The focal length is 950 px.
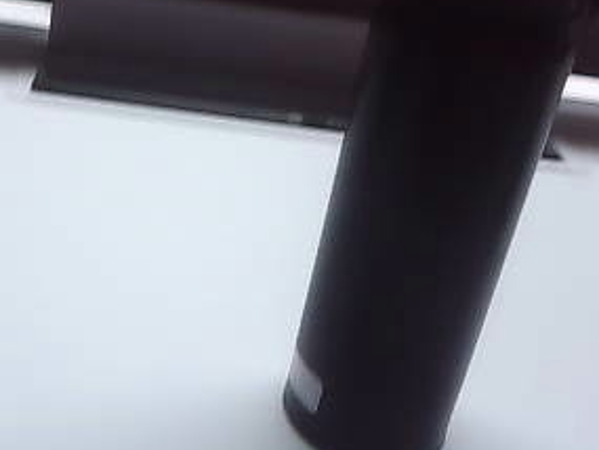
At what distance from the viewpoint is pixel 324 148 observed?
25.29 inches

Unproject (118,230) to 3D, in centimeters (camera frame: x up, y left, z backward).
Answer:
(-0.3, 9.5, -49.5)

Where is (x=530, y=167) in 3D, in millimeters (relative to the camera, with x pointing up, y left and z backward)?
(19, -75, -324)

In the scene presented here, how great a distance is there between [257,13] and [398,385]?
1.357ft

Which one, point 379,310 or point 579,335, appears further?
point 579,335

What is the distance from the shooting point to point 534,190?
25.42 inches

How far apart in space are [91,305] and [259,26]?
0.336m

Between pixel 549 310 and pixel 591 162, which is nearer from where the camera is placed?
pixel 549 310

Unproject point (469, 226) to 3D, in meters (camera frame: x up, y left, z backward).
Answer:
(0.000, -0.055, -0.322)

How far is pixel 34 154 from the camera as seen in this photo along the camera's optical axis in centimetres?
55.2

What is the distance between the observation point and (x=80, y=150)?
570 millimetres

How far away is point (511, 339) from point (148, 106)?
0.302m

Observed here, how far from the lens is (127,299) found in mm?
438

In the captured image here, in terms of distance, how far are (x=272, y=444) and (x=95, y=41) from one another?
1.356ft

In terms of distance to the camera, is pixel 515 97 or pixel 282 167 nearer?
pixel 515 97

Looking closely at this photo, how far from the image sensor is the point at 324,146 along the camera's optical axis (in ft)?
2.120

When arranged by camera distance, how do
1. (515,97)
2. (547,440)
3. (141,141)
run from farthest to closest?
(141,141), (547,440), (515,97)

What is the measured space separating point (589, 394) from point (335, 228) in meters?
0.171

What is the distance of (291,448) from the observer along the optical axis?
1.218 ft

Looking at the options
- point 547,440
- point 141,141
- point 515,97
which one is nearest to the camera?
point 515,97

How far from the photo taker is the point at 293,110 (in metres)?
0.688

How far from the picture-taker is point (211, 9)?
693 millimetres

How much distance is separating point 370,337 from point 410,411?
0.034m
